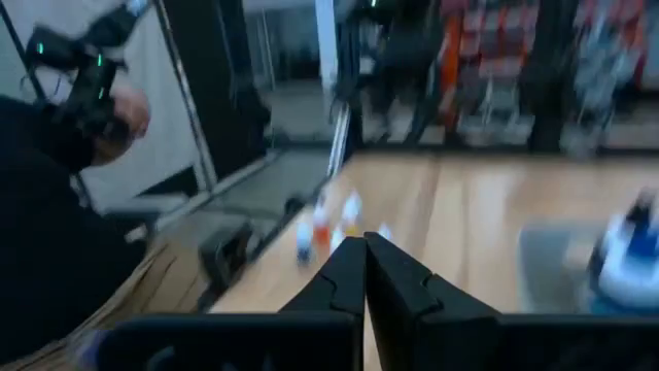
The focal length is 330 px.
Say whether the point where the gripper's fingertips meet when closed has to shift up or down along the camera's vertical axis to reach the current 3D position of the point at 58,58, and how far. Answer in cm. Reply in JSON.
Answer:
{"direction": "up", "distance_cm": 18.9}

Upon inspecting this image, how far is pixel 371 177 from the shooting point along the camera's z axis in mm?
602

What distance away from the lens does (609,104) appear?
5.858 feet

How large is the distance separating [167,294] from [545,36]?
855mm

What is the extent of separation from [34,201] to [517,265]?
2.333 ft

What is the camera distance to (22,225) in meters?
0.53

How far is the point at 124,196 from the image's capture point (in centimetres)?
202.0

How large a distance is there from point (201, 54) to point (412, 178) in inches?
95.63

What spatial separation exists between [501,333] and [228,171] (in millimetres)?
2978

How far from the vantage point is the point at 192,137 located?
2.48 metres

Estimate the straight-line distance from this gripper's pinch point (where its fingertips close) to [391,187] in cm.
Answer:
45.5

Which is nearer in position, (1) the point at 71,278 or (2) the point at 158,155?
(1) the point at 71,278

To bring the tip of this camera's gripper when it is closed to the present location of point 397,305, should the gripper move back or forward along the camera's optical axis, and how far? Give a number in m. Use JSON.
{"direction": "back", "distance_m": 0.041}

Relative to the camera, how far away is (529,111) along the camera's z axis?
0.59m

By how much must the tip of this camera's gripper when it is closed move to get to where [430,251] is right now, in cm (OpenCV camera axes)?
(10.3, 5.6, 27.0)

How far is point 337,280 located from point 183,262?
80.8cm

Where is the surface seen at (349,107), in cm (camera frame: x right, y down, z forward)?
(3.7, -15.8, 67.1)

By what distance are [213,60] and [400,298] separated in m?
2.90

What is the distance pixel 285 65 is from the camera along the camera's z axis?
4.57 metres

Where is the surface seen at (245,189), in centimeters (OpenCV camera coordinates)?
(-70.9, 2.1, 275.8)

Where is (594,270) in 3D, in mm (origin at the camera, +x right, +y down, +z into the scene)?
(161, 51, 203)

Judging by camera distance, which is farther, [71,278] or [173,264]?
[173,264]

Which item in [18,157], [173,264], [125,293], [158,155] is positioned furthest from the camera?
[158,155]

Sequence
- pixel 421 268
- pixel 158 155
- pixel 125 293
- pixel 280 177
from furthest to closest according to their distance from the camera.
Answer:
pixel 280 177 > pixel 158 155 > pixel 125 293 > pixel 421 268

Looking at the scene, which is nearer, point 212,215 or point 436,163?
point 436,163

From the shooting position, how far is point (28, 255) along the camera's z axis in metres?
0.53

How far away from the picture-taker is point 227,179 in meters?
2.86
